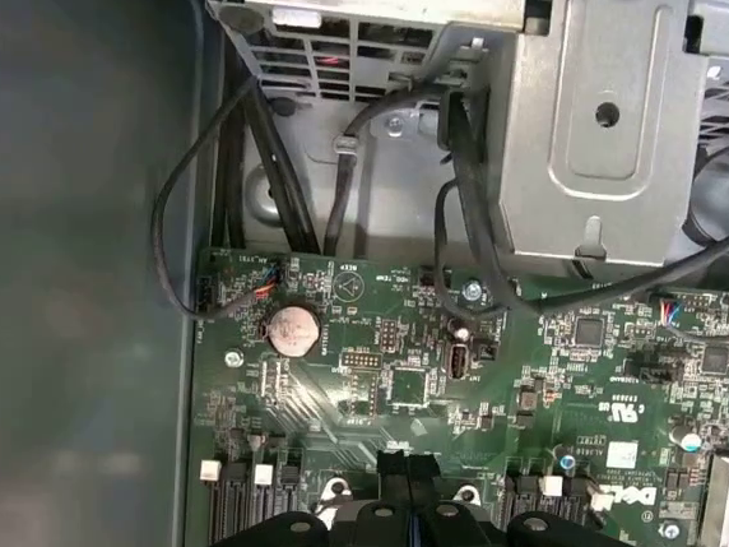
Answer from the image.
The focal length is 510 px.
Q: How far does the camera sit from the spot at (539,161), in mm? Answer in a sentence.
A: Seen from the camera, the spot at (539,161) lies at a depth of 122 millimetres.
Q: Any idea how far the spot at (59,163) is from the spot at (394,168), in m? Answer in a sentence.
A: The segment joining the spot at (59,163) and the spot at (394,168) has a length of 0.136 metres.
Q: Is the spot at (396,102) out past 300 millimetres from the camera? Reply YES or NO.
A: NO
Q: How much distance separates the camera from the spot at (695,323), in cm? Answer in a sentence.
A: The spot at (695,323) sits 21.1 centimetres from the camera.
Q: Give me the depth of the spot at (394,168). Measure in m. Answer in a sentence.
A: The camera is separated from the spot at (394,168) by 0.217 metres.
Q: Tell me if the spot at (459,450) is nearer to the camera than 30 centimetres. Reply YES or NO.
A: YES
